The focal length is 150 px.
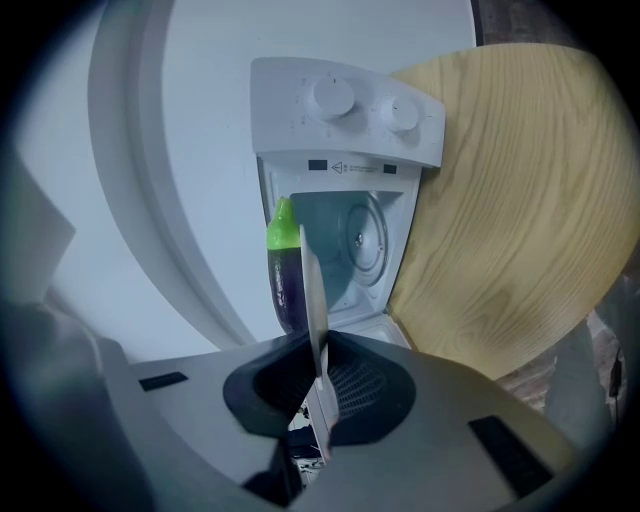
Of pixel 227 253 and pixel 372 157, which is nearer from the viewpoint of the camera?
pixel 372 157

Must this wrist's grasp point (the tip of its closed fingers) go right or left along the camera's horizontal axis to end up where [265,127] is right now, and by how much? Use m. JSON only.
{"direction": "left", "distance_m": 0.042}

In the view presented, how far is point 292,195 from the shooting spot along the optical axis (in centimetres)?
17.3

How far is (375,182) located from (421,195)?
11.0 cm

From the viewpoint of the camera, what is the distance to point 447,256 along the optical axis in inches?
8.03

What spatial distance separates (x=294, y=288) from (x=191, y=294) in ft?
2.676

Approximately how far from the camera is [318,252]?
52.3 cm

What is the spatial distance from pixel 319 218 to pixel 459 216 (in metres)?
0.356

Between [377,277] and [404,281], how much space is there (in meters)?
0.062

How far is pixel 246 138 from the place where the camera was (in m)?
0.347

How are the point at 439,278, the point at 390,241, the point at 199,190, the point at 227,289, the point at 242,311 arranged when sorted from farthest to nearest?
the point at 242,311
the point at 227,289
the point at 199,190
the point at 390,241
the point at 439,278

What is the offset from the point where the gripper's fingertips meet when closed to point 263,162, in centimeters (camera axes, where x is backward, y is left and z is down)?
(-3.5, 5.6, -15.3)

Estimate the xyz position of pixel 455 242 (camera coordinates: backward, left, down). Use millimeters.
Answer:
(-187, -204, -20)

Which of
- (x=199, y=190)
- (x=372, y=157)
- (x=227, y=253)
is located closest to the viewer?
(x=372, y=157)

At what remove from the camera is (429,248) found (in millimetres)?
238

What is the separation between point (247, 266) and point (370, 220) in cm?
54.5

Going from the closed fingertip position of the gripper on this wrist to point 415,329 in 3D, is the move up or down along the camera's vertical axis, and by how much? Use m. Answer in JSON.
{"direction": "down", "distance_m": 0.112}

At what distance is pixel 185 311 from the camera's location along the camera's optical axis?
524 mm

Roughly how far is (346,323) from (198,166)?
61.9 cm

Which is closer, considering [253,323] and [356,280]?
[356,280]

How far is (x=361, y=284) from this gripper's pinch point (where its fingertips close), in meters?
0.324

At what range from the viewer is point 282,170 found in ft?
0.504

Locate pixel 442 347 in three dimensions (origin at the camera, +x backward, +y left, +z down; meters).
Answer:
(-0.215, -0.228, 0.175)

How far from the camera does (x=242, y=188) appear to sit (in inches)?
17.08

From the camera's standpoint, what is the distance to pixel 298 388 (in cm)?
7.5

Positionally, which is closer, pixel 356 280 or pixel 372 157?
pixel 372 157

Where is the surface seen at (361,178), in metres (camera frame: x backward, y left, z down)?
(-0.185, -0.052, -0.102)
